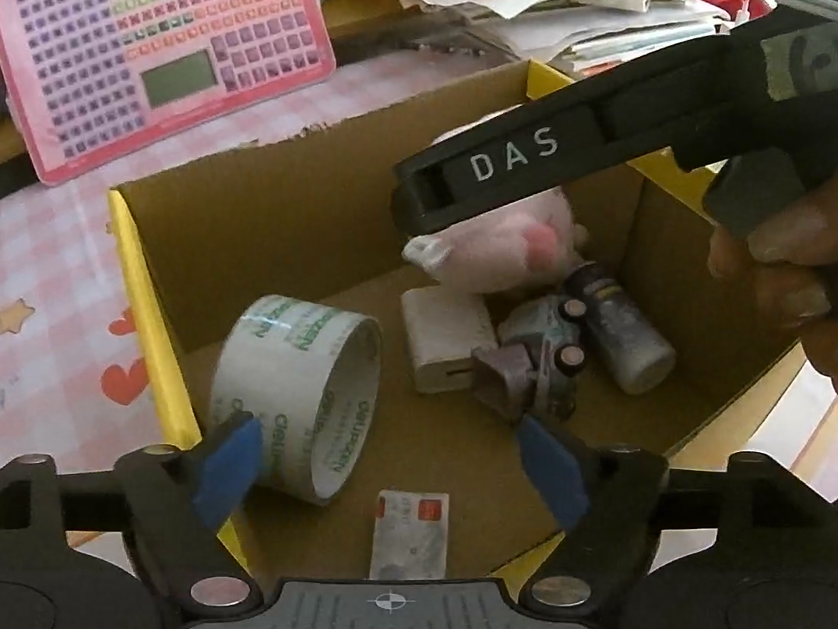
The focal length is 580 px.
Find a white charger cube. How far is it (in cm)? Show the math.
Location: (445, 321)
Endpoints: (409, 344), (493, 330)
Span in the image = √((493 − 409)² + (344 − 330)²) = 85 px
True span ≈ 4.2 cm
Depth = focal length × true span ÷ span in the image = 580 × 4.2 ÷ 85 = 28.7 cm
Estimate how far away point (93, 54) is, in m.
0.456
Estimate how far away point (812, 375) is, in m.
0.281
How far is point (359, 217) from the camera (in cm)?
31.9
